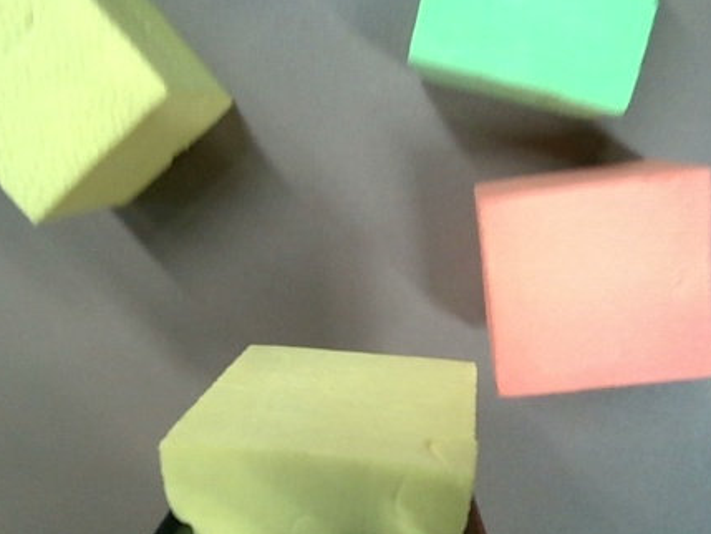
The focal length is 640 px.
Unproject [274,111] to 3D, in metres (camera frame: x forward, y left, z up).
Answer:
(0.239, 0.030, 0.057)

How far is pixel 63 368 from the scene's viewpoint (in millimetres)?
272

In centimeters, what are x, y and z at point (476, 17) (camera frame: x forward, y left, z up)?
(16.9, -3.2, 6.5)

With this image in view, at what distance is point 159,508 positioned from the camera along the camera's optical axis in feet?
0.916

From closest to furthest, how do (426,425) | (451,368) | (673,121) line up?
(426,425), (451,368), (673,121)

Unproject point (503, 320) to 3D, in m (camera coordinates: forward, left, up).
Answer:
(0.184, -0.043, -0.016)

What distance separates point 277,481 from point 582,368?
0.102m

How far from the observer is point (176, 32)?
0.781ft

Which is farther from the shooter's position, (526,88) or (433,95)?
(433,95)

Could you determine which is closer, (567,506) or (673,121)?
(673,121)

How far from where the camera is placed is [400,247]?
243mm

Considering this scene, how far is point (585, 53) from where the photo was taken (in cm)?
16.7

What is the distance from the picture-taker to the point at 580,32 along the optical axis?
16.6 cm

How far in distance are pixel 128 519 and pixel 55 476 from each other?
38 mm

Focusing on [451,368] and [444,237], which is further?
[444,237]

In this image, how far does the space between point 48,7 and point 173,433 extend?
0.125m

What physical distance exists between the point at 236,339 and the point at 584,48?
16.5 cm

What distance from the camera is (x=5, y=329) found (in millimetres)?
271

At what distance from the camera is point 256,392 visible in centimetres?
14.6

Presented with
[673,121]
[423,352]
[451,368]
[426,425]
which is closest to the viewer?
[426,425]

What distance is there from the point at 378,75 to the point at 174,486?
6.28 inches

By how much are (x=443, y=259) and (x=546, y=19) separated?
9.8 centimetres

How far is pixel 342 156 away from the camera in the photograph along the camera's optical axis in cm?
24.0
